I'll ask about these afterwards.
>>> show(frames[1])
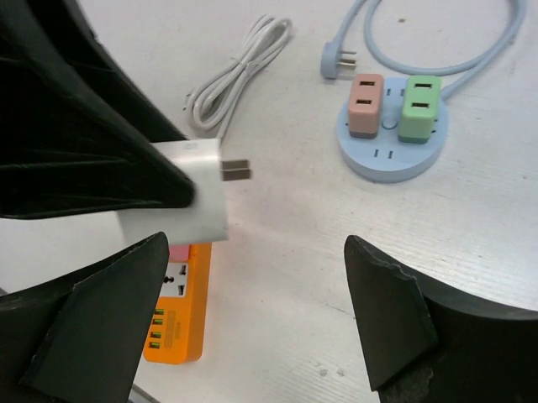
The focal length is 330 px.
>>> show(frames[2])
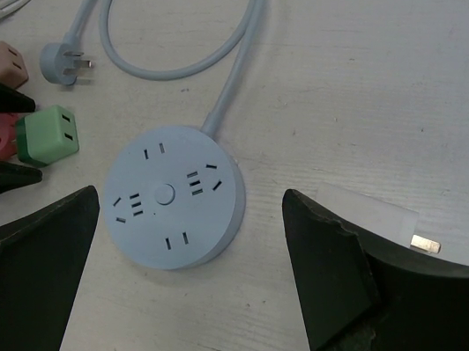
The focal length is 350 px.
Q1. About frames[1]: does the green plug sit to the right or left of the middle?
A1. right

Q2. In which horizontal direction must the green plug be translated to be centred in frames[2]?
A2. right

